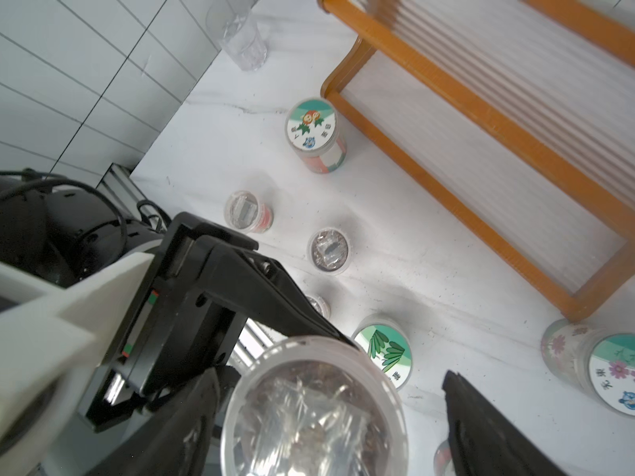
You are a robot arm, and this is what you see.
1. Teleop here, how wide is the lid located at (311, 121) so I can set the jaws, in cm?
roughly 7.7 centimeters
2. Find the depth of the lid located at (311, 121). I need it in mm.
That's 399 millimeters.
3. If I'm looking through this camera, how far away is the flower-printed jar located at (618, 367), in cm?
About 28.1 centimeters.
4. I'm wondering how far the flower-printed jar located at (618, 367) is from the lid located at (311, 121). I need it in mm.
456 millimeters or so.
